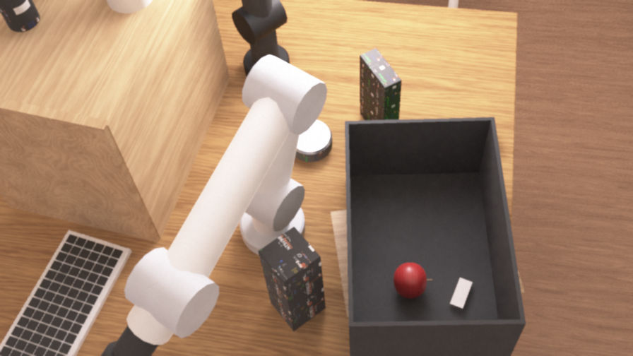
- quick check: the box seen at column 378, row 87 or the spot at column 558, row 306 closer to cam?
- The box seen at column 378, row 87 is nearer the lens.
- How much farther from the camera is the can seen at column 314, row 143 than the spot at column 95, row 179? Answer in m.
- It's 0.21 meters deeper.
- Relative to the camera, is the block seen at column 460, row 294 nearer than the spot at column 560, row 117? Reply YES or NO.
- YES
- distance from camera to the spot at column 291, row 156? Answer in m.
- I'd estimate 1.25 meters.
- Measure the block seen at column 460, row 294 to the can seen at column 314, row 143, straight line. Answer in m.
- Somewhere around 0.40 meters.
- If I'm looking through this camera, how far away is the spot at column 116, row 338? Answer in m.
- 1.33 meters or so.
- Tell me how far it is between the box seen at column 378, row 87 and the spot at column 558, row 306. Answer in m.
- Around 1.03 meters.
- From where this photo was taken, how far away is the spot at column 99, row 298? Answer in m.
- It's 1.36 meters away.
